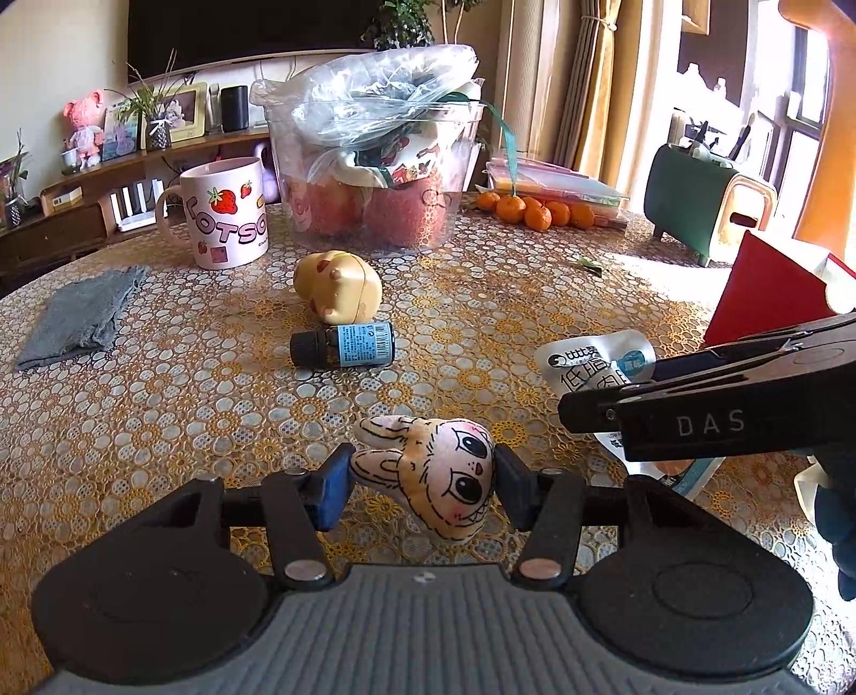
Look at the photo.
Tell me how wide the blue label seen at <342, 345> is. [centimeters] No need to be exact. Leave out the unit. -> 3
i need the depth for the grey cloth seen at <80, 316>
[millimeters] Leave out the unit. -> 252
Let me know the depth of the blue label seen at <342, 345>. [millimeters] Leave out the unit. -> 223
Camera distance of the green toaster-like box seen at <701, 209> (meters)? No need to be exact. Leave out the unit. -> 0.40
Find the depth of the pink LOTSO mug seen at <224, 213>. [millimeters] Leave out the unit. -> 306
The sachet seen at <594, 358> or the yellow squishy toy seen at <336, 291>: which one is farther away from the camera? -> yellow squishy toy
